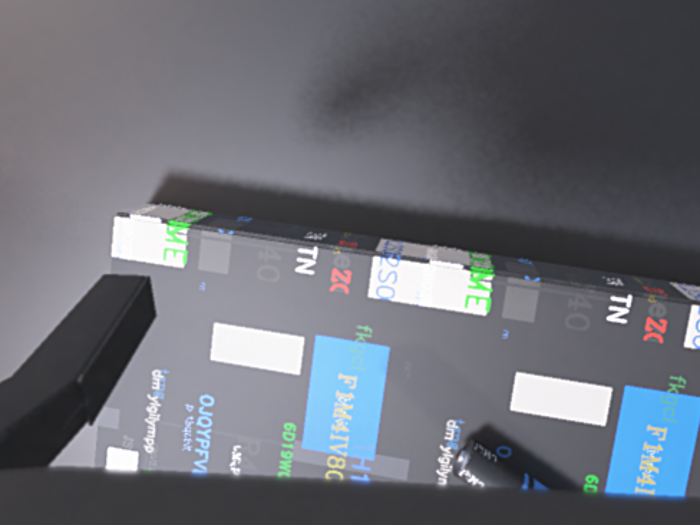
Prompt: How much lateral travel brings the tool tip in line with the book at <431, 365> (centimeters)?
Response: Right by 0.2 centimetres

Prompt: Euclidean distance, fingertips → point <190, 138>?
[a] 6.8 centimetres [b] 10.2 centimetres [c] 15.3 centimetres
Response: [b] 10.2 centimetres

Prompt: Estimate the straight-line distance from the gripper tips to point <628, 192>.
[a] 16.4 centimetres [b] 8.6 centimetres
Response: [b] 8.6 centimetres

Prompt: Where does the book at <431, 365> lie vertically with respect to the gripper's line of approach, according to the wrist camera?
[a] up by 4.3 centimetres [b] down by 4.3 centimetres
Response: [b] down by 4.3 centimetres

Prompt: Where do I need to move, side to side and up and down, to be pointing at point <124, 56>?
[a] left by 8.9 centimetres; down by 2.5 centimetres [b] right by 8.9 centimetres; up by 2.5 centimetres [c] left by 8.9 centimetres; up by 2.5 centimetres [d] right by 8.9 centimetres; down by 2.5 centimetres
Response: [c] left by 8.9 centimetres; up by 2.5 centimetres

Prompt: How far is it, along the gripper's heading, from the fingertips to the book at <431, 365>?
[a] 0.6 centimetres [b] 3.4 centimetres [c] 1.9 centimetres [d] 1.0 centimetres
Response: [b] 3.4 centimetres

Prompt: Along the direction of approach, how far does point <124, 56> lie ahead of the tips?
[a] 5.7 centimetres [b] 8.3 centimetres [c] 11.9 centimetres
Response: [b] 8.3 centimetres

